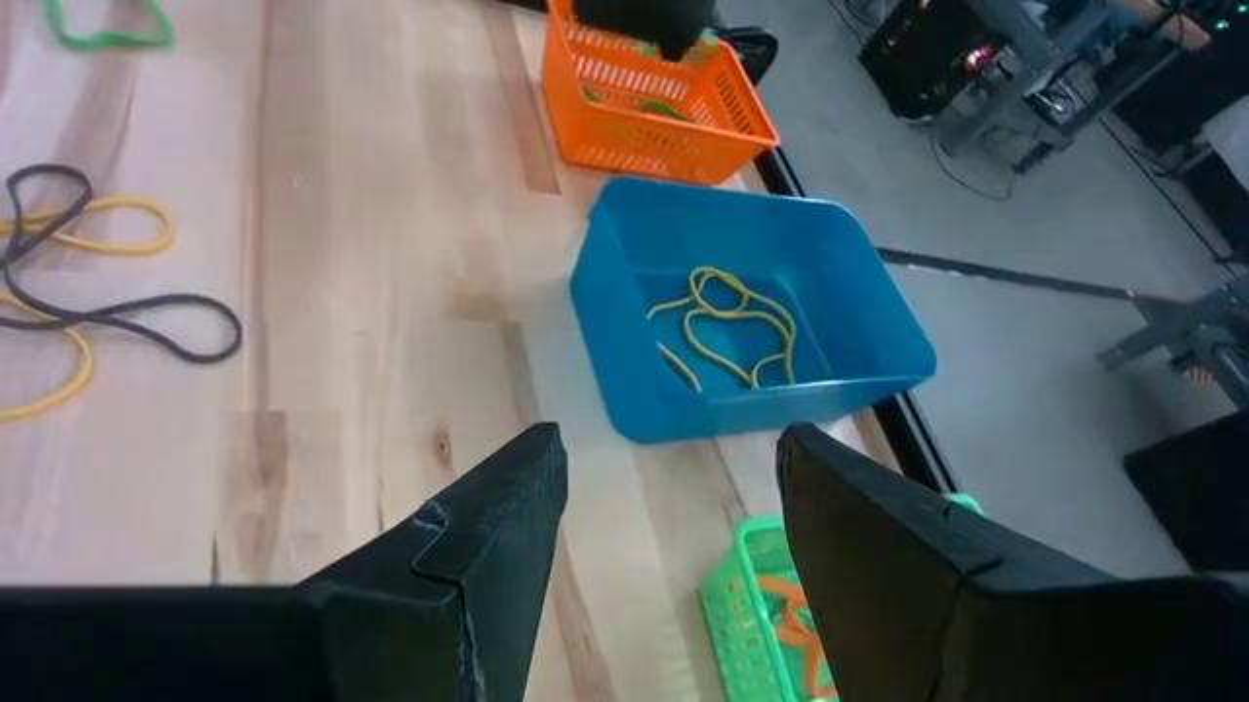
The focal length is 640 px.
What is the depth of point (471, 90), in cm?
41.3
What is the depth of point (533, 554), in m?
0.084
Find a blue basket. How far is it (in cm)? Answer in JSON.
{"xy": [670, 227], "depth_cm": 36.4}
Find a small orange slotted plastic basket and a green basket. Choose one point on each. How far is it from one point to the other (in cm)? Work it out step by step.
Small orange slotted plastic basket: at (605, 78), depth ≈ 46.9 cm
Green basket: at (762, 663), depth ≈ 23.4 cm
Offset across the image ≈ 32.1 cm
Depth offset = 46.9 − 23.4 = 23.5 cm
Total distance = √(offset across the image² + depth offset²) = √(32.1² + 23.5²) = 39.8 cm
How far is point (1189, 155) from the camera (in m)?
3.628
